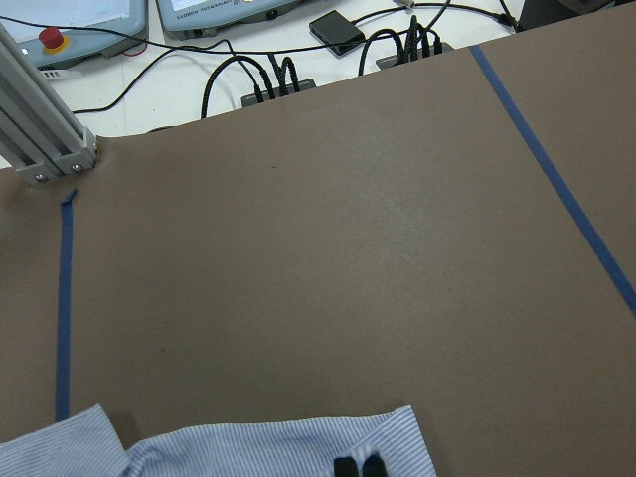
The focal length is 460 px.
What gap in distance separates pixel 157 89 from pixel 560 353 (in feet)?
1.87

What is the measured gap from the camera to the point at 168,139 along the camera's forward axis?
0.43 metres

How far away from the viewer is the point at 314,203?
37.9cm

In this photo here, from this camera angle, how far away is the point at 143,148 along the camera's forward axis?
0.43 meters

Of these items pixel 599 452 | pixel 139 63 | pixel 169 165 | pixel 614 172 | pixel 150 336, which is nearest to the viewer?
pixel 599 452

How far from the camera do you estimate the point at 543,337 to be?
30.7 centimetres

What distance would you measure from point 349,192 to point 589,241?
18.4 cm

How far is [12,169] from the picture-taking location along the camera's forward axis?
0.43 metres

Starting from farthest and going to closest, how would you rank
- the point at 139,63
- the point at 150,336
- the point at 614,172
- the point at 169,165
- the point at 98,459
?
1. the point at 139,63
2. the point at 169,165
3. the point at 614,172
4. the point at 150,336
5. the point at 98,459

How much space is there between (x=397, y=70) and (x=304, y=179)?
0.495 feet

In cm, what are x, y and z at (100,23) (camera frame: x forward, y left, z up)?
(65.6, 31.2, 30.6)

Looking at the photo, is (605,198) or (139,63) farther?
(139,63)

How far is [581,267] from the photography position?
1.075 ft

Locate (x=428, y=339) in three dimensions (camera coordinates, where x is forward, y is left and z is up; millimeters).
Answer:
(315, -75, -70)

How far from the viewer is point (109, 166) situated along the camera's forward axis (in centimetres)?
42.2

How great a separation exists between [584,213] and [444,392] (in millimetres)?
176

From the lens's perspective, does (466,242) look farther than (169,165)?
No

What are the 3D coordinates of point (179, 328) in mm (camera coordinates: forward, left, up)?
(339, 103, -68)

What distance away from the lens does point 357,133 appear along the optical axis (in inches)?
16.15

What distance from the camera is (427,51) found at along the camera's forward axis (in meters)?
0.54

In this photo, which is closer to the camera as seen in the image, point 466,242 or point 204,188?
point 466,242

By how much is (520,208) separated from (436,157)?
79 mm

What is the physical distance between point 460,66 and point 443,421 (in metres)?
0.32
